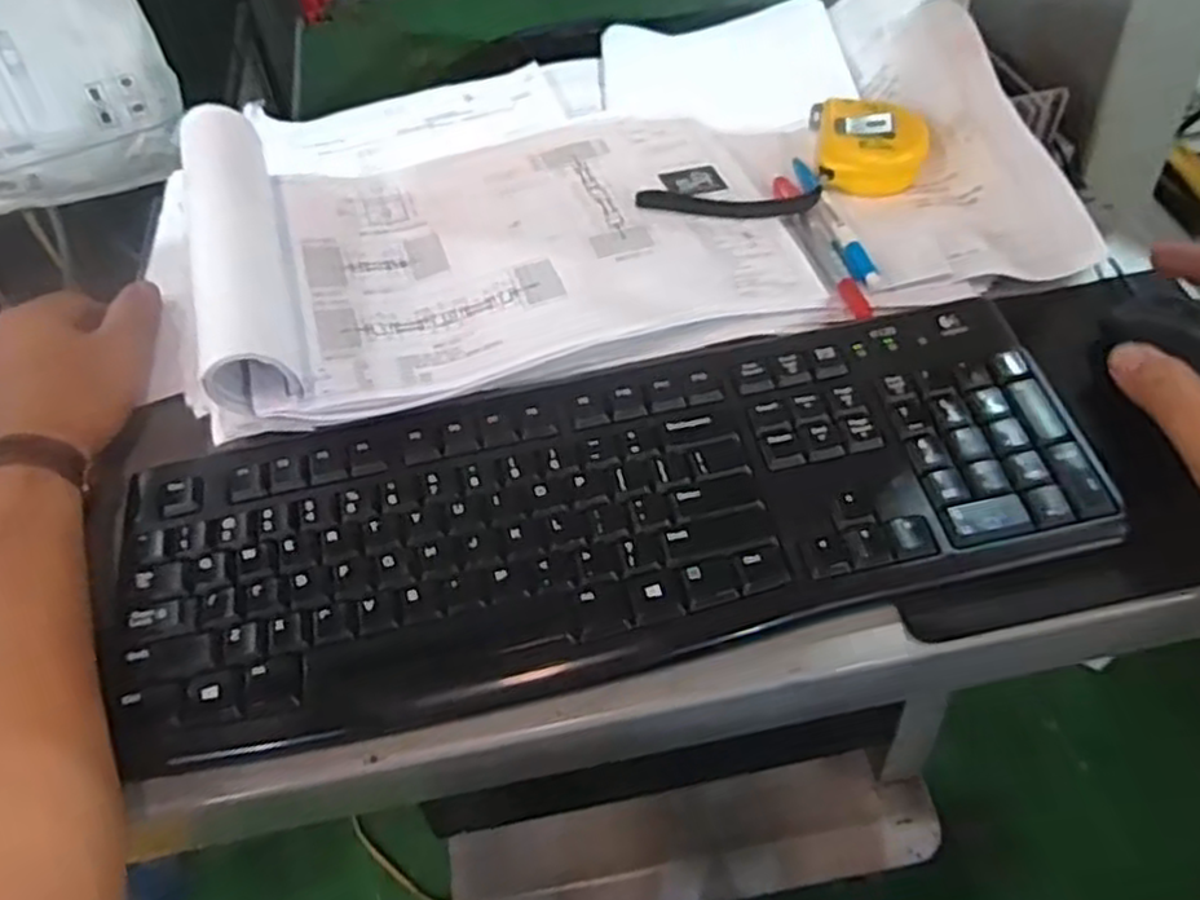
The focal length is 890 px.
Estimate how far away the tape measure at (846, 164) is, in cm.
52.3
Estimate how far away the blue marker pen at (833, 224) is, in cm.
50.8
